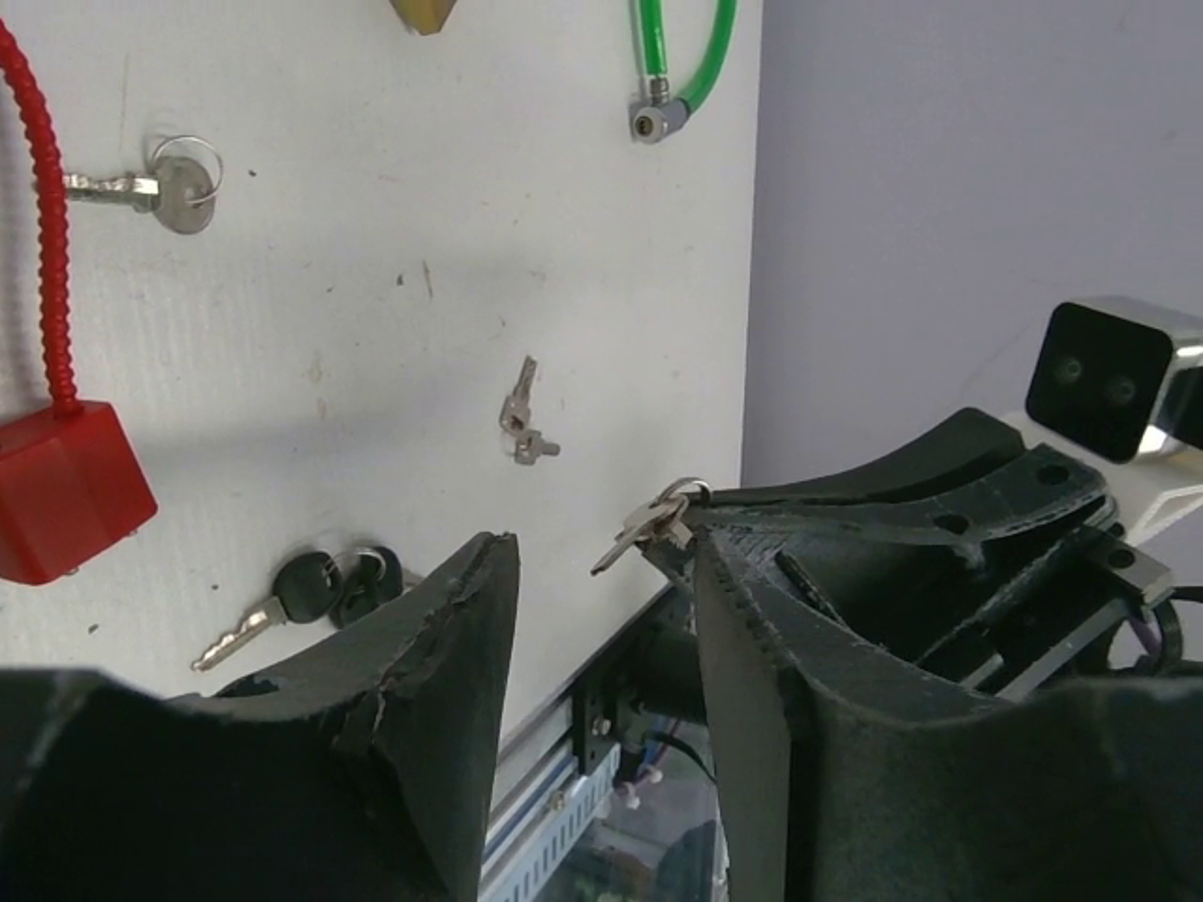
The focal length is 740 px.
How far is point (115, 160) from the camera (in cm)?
18.1
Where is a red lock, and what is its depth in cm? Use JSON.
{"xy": [78, 497], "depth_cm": 16.4}
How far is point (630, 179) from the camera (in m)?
0.450
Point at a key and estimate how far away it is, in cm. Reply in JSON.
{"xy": [307, 587], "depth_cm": 24.4}
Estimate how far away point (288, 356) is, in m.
0.234
